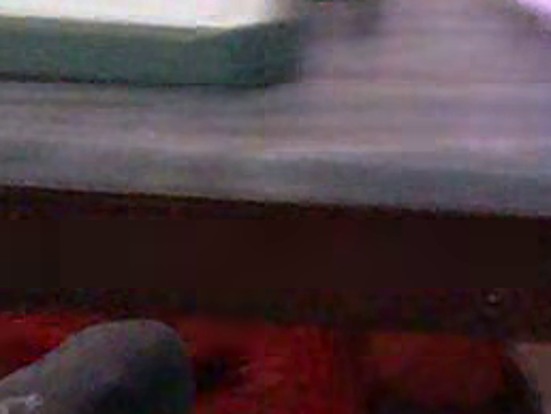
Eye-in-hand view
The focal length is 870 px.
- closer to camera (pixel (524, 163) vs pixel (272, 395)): pixel (524, 163)
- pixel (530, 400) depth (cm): 85.4
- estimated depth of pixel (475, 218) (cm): 27.6
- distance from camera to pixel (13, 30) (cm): 31.1
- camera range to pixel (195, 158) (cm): 27.8
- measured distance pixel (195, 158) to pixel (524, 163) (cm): 10.2
